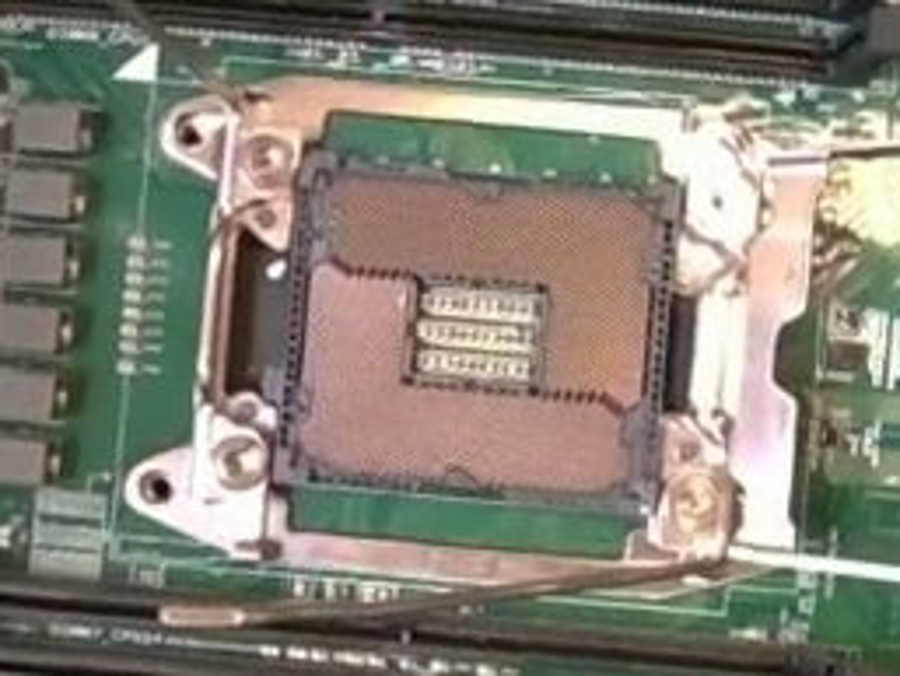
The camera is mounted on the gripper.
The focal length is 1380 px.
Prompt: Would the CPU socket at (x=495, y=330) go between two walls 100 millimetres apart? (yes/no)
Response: Yes.

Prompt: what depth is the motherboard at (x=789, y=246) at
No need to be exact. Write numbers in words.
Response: Two hundred four millimetres.

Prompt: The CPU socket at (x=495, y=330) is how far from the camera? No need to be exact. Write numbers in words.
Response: Two hundred sixteen millimetres.

